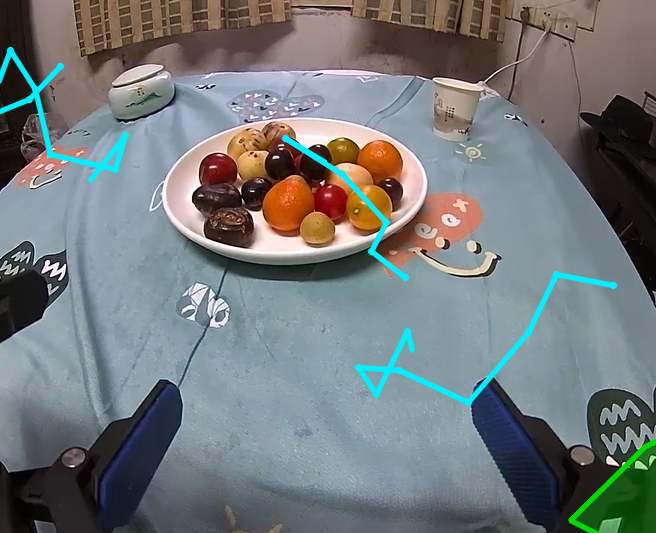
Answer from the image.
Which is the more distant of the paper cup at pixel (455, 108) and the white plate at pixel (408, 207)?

paper cup

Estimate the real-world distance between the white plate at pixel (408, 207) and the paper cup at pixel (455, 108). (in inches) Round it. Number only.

9

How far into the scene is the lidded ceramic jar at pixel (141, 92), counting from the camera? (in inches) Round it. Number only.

20

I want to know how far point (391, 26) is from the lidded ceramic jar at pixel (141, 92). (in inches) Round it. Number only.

33

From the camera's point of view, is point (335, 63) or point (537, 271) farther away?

point (335, 63)

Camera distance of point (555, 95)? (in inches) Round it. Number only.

38

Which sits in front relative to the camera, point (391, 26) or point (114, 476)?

point (114, 476)

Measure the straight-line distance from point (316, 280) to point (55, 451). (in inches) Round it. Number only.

9

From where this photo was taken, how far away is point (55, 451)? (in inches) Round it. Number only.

6

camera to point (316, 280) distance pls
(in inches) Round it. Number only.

10

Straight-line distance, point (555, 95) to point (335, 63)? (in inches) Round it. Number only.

32

